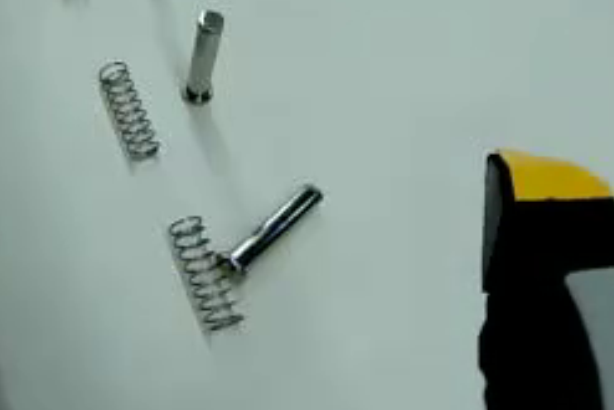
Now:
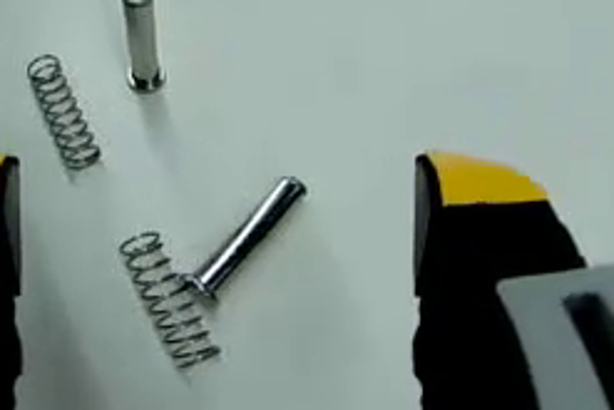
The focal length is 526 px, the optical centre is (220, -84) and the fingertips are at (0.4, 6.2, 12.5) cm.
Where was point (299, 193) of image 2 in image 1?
[316, 198]
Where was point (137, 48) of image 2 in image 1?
[199, 66]
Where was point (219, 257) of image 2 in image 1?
[249, 240]
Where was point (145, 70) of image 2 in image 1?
[197, 85]
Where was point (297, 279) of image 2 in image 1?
[309, 268]
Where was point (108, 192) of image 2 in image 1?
[161, 181]
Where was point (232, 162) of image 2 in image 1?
[266, 166]
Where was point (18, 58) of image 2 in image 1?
[92, 62]
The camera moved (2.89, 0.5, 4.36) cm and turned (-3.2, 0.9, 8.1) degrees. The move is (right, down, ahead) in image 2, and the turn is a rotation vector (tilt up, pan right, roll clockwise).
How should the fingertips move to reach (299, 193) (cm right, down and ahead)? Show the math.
In image 1: (316, 198)
Lens distortion: too large to triangulate
Depth by eye ≈ 17.7 cm
Right of the camera ≈ 3.0 cm
Down from the camera ≈ 10.5 cm
Offset = (right, down, depth) - fingertips = (3.0, 10.5, 17.7) - (0.4, 6.2, 12.5) = (2.6, 4.3, 5.2) cm
Between the fingers? no
